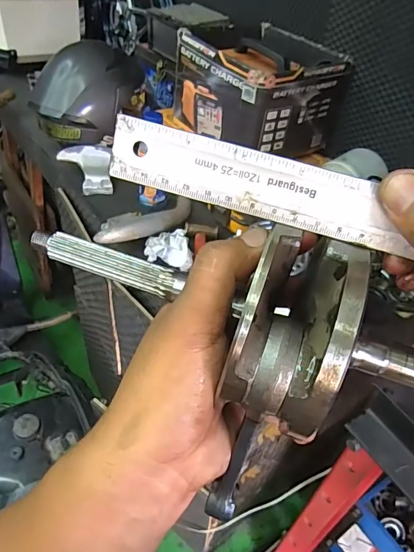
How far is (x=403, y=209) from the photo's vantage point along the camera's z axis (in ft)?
0.550

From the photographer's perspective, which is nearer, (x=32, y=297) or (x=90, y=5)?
(x=90, y=5)

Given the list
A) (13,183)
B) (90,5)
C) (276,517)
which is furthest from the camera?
(13,183)

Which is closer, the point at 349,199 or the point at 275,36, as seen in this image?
the point at 349,199

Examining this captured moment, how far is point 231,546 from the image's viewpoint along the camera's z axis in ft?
4.275

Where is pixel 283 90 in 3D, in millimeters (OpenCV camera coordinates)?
(147, -356, 810)

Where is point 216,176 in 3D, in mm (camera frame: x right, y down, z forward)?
(4, -44, 188)

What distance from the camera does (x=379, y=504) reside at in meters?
0.920

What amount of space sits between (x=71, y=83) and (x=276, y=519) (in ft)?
4.606

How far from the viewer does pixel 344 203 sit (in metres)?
0.184

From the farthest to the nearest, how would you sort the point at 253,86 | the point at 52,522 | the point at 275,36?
1. the point at 275,36
2. the point at 253,86
3. the point at 52,522

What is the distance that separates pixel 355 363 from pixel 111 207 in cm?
91.6

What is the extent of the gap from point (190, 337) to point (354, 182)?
0.320 ft

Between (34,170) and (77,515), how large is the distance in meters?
1.557

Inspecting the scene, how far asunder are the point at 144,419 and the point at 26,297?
6.670 feet

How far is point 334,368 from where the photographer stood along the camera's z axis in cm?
16.4

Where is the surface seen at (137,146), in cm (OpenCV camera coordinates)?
(-3.1, -5.8, 18.9)

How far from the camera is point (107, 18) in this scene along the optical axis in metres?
1.506

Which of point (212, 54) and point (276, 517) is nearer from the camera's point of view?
point (212, 54)

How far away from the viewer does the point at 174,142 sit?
185mm

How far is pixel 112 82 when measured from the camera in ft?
3.377

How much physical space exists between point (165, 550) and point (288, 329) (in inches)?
54.75

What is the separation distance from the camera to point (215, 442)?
0.208 m
